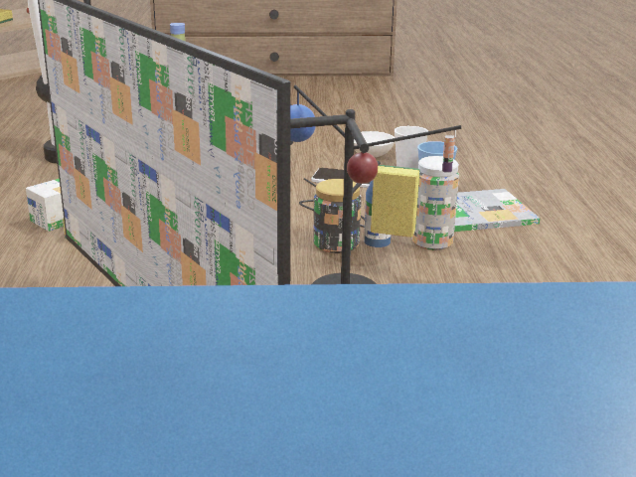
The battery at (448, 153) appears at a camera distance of 3.9 ft.
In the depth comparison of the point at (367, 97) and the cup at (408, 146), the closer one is the cup at (408, 146).
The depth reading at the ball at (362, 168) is 3.5 ft.
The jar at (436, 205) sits 4.7 ft from the camera.
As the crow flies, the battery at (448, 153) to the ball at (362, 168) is 0.6 ft.
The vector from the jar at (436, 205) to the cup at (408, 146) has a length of 1.2 ft.
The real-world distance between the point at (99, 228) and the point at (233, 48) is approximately 4.7 ft.
